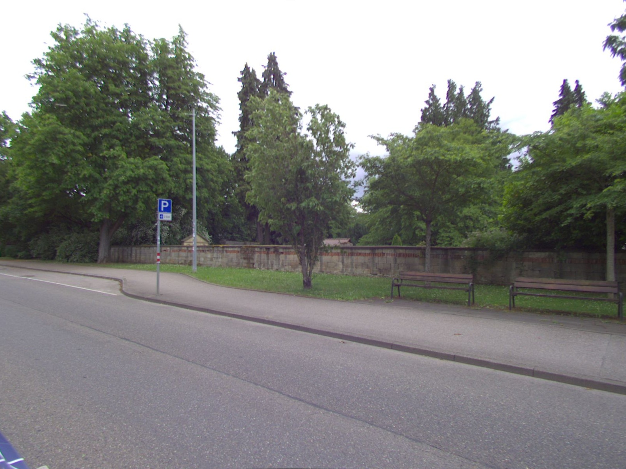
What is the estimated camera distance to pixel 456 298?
37.7 feet

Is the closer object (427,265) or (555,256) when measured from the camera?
(555,256)

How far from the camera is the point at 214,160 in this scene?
29618 mm

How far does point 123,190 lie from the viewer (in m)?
24.0

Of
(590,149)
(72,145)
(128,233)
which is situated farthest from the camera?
(128,233)

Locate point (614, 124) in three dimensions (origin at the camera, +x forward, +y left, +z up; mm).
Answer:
(10664, -7899, 2824)

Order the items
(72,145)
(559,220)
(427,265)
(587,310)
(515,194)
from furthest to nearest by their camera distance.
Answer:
(72,145) > (427,265) > (515,194) > (559,220) > (587,310)

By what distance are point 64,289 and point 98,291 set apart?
1439 mm

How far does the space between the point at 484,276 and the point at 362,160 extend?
21.4ft

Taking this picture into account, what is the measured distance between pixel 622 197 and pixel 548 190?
2895mm

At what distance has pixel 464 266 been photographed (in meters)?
15.1

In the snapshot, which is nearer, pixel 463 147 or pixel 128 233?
pixel 463 147

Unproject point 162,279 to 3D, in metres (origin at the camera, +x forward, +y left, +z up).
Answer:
(17.16, 6.75, -1.97)

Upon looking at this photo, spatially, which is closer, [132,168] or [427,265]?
[427,265]

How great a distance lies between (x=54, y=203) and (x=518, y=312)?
32.6 m

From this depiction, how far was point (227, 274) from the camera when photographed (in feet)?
63.1

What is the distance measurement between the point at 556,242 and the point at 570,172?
2469mm

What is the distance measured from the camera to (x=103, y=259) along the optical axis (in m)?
28.0

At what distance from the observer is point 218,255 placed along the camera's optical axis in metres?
23.0

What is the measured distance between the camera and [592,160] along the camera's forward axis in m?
10.4

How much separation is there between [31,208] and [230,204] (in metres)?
25.2

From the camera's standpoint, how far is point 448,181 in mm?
13523

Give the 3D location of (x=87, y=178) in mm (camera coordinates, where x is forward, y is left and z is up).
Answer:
(25058, 14880, 3576)
